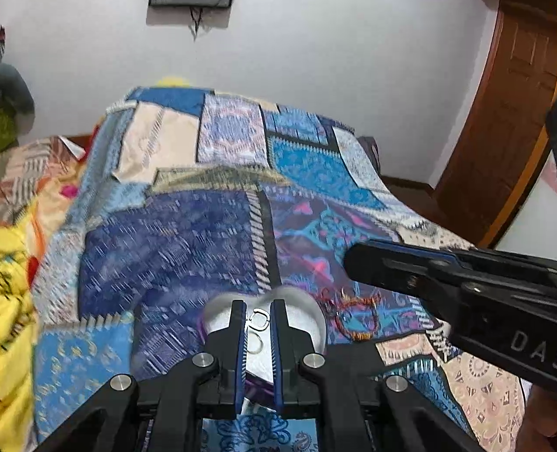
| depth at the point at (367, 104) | 153.4 centimetres |
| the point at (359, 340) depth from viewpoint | 23.7 centimetres |
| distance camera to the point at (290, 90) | 138.2 centimetres |
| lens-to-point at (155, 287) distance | 21.6 centimetres |
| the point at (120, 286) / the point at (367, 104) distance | 172.4 centimetres |
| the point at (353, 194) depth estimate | 60.6 centimetres |
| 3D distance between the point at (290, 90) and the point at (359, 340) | 144.3 centimetres |
